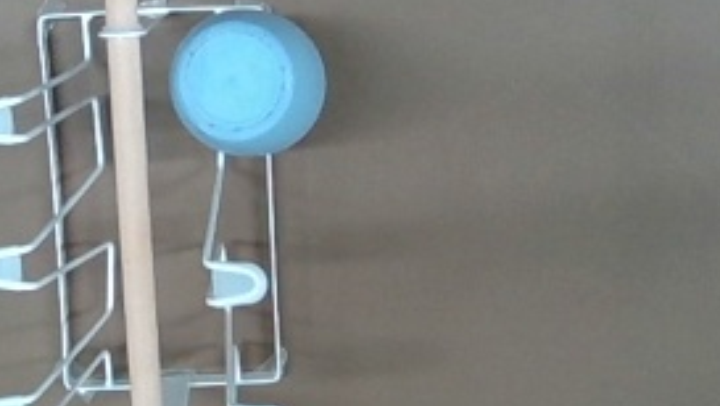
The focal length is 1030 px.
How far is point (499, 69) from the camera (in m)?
0.603
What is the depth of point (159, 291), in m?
0.623
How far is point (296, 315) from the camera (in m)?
0.626
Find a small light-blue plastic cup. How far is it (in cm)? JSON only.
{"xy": [246, 80], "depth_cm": 44.5}
